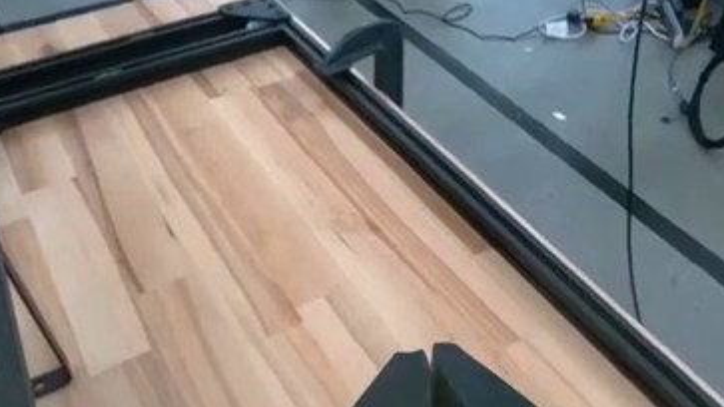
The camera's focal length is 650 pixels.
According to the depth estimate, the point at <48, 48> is 70.8 cm from the camera.
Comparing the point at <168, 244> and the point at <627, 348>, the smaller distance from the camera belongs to the point at <627, 348>.
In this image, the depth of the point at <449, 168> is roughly 54.5 cm.
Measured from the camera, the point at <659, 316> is 150.0 cm away.
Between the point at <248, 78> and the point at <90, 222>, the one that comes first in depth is the point at <90, 222>.
